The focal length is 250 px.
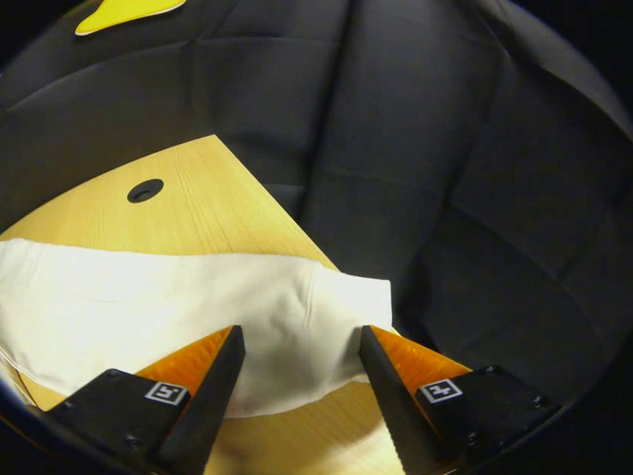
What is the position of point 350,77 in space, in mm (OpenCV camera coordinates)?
(54, -262, 276)

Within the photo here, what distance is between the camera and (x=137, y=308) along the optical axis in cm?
13.8

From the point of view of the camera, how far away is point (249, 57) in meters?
0.265

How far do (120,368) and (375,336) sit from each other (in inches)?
6.90

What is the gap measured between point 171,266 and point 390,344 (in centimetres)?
16.9

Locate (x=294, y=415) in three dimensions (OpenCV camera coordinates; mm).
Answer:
(-10, 122, 109)

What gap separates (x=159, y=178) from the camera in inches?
10.41

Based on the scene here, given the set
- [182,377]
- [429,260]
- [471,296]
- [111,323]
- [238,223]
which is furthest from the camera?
[429,260]

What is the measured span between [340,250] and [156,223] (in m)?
0.326

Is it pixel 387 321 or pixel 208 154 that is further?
pixel 208 154

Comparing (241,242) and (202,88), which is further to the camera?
(202,88)

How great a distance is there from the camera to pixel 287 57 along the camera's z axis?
0.288 meters

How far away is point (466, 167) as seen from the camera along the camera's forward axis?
31.9 centimetres

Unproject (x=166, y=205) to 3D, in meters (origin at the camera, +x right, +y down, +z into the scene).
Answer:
(-0.162, -0.038, 0.225)

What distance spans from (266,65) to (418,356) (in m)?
0.445

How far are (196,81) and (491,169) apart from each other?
0.469 m

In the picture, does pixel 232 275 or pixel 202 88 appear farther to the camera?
pixel 202 88

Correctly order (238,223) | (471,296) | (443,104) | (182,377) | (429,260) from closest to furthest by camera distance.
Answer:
(182,377) → (238,223) → (443,104) → (471,296) → (429,260)

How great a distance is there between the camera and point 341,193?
0.397 metres

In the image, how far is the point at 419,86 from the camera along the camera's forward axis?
264 millimetres

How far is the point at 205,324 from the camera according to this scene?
140 mm

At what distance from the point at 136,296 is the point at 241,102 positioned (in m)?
0.366

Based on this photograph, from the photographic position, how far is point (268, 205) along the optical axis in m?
0.237
